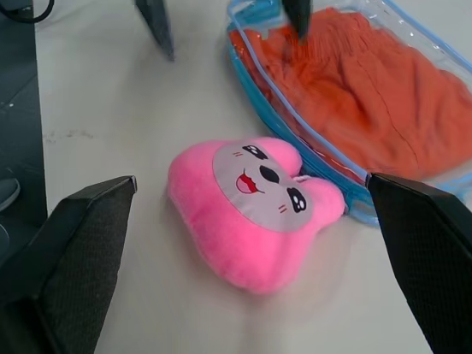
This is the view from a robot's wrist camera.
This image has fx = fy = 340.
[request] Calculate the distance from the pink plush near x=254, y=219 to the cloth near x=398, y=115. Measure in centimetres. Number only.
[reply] 15.7
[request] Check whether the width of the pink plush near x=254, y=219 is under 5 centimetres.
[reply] No
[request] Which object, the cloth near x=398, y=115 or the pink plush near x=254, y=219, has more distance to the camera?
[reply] cloth
